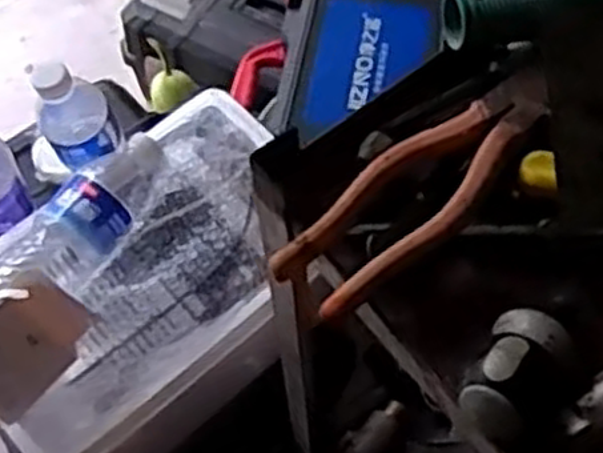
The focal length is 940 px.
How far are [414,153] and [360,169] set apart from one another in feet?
0.09

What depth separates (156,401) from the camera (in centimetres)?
76.4

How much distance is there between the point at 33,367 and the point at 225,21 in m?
0.94

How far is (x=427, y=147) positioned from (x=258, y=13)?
3.814ft

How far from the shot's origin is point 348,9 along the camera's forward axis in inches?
43.37

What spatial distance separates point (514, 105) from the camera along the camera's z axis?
0.43 metres

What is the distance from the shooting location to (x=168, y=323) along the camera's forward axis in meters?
0.78

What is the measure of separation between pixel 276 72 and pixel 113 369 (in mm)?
504

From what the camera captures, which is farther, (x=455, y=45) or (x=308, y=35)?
(x=308, y=35)

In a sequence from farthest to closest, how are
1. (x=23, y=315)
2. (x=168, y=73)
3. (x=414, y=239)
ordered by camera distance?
(x=168, y=73) > (x=23, y=315) > (x=414, y=239)

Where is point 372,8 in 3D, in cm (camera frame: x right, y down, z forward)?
(8.1, -25.0, 107.3)

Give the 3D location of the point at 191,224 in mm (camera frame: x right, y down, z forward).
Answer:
(-94, -2, 805)

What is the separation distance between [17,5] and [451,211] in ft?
5.16

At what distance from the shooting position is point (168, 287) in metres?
0.78

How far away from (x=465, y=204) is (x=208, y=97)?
51.2 centimetres

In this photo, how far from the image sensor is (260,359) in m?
0.85

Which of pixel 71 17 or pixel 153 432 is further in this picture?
pixel 71 17

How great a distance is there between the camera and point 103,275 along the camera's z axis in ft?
2.57

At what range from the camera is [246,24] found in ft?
5.08

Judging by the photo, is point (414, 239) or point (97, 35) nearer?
point (414, 239)

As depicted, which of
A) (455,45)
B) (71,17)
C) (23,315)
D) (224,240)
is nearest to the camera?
(455,45)

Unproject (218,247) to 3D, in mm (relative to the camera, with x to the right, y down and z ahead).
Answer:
(-69, 17, 794)

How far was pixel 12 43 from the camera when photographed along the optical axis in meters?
1.77
